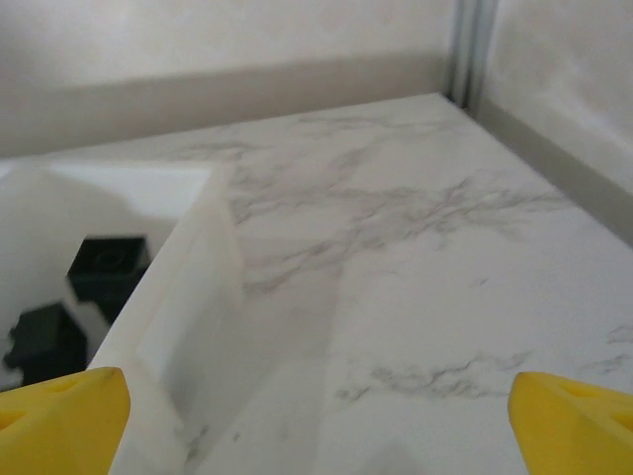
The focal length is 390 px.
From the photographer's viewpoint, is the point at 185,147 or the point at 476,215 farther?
the point at 185,147

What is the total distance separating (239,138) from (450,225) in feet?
0.793

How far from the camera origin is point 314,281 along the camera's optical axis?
0.245 m

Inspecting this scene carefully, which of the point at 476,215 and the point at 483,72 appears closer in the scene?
the point at 476,215

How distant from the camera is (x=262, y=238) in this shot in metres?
0.280

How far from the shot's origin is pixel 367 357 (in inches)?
7.92

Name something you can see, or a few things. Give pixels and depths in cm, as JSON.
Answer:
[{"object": "white bin wall", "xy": [188, 287], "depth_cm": 17.0}]

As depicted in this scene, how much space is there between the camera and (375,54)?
45.1 centimetres

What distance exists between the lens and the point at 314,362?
201 mm

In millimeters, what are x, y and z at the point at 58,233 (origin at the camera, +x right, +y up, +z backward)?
(-149, 4, -223)

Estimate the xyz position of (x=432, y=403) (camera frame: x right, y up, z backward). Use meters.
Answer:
(0.054, -0.076, -0.180)

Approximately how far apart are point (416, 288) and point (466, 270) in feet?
0.116

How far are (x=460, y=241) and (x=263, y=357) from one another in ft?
0.494

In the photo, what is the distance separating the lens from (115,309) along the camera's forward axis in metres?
0.202

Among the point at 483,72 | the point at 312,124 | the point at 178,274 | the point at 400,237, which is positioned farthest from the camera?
the point at 483,72

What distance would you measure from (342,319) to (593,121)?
27.6 cm

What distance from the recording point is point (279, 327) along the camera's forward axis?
8.66 inches

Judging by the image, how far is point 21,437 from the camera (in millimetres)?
63
